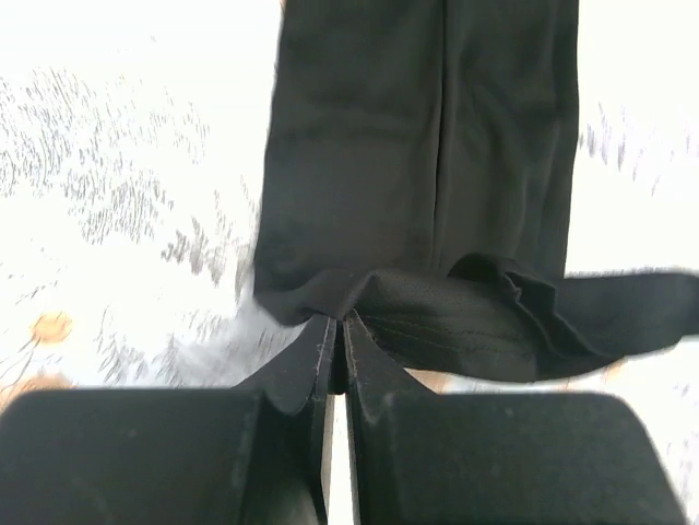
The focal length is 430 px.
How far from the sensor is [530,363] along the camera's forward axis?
20.1 centimetres

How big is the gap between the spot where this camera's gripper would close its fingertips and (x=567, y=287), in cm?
10.8

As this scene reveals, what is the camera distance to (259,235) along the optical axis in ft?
0.83

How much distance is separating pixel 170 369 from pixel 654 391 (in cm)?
32.9

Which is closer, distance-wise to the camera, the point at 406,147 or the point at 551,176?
the point at 406,147

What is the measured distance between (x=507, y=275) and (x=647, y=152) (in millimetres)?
238

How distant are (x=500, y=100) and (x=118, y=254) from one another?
26.3 cm

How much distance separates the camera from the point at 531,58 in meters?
0.30

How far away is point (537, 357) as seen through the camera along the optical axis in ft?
0.66

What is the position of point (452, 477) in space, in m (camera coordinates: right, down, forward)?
(0.008, 0.014, 0.029)

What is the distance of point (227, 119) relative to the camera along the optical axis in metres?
0.26

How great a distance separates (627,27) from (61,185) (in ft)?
1.34

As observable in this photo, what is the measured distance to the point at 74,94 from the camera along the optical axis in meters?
0.24

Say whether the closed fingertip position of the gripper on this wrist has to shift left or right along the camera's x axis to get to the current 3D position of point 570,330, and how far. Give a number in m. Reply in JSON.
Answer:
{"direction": "right", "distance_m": 0.106}

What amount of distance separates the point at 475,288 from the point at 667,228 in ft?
0.80

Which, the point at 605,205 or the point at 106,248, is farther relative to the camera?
the point at 605,205

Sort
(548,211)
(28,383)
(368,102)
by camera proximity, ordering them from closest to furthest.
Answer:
(28,383)
(368,102)
(548,211)

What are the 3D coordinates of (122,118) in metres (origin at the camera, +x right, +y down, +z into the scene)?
(-0.125, -0.085, 0.244)

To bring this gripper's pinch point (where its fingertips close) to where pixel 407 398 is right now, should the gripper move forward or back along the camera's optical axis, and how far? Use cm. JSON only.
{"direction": "back", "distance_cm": 11.6}

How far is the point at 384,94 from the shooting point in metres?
0.28

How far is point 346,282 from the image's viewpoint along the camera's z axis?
15.0 cm

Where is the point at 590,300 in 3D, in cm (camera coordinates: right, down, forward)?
(11.5, 1.5, 19.5)

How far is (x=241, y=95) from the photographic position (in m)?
0.26

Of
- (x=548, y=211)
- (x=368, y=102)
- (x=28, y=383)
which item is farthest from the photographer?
(x=548, y=211)

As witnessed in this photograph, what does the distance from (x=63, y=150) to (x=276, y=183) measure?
4.68 inches

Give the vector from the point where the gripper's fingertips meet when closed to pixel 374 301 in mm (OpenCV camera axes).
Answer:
(13, -5, 6)

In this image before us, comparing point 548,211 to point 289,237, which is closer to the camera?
point 289,237
